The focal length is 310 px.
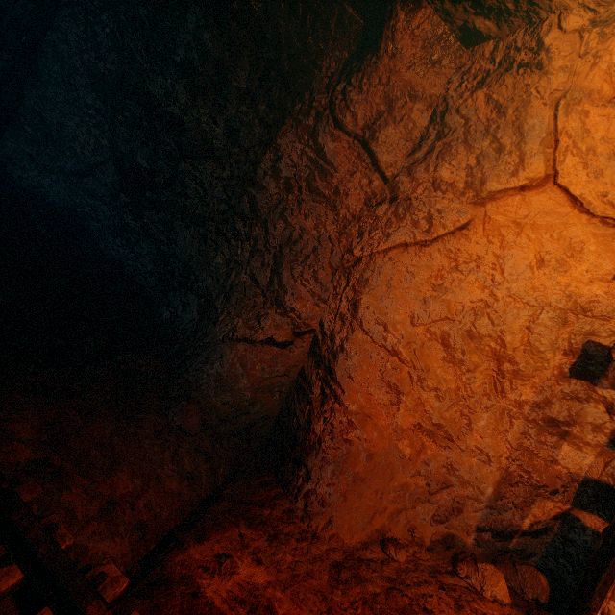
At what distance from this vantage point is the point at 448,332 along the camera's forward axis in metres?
2.84

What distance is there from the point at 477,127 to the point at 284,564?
3.83 m

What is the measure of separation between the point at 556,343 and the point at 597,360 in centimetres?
34

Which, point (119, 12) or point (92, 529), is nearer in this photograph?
point (92, 529)

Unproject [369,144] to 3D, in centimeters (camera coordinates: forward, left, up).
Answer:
(310, -62, 164)

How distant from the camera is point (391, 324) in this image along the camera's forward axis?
2898 millimetres

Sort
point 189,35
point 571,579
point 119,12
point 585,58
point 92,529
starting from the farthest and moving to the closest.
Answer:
point 119,12 → point 189,35 → point 571,579 → point 585,58 → point 92,529

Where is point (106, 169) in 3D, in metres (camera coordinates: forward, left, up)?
(4.96, 3.25, 2.23)

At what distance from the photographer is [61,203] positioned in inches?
203

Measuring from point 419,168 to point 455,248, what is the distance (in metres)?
0.85

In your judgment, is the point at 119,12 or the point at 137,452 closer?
the point at 137,452

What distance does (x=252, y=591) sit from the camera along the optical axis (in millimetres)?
1970

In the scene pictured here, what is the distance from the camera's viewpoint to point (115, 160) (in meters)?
4.87

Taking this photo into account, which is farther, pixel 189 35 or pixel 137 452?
pixel 189 35

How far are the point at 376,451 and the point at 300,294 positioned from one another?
167 centimetres

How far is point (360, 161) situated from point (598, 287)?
234 cm

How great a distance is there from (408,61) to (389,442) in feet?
11.4

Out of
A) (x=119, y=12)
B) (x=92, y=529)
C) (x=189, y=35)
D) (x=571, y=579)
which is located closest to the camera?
(x=92, y=529)

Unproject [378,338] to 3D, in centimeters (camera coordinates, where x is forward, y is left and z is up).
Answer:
(291, -67, -30)

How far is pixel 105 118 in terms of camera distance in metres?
4.78

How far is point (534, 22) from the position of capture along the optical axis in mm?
2270

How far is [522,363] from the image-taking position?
2.74 meters

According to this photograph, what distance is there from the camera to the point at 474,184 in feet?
8.79
